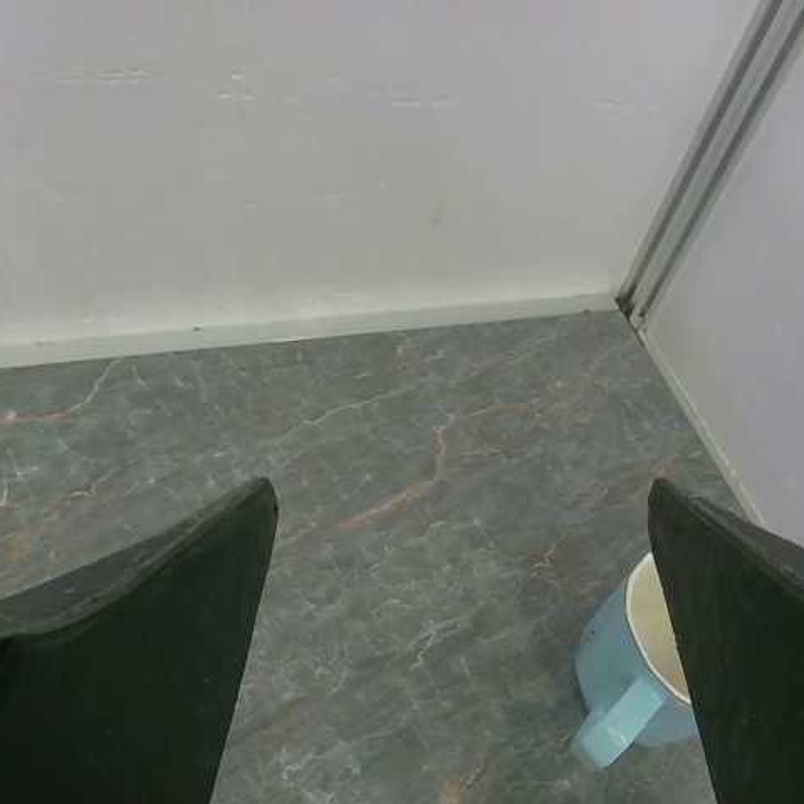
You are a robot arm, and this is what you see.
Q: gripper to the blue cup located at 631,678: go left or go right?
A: For the blue cup located at 631,678, it's right.
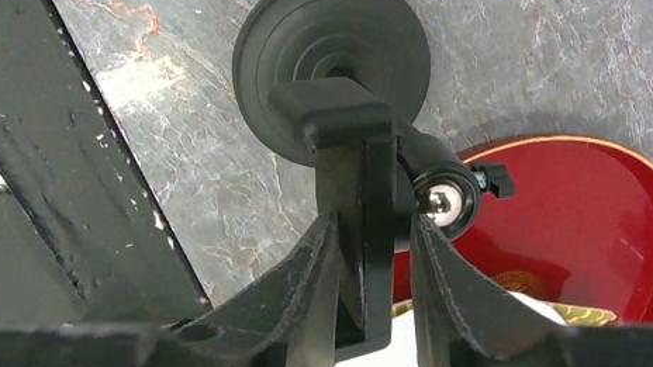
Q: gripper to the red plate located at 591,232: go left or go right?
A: For the red plate located at 591,232, it's right.
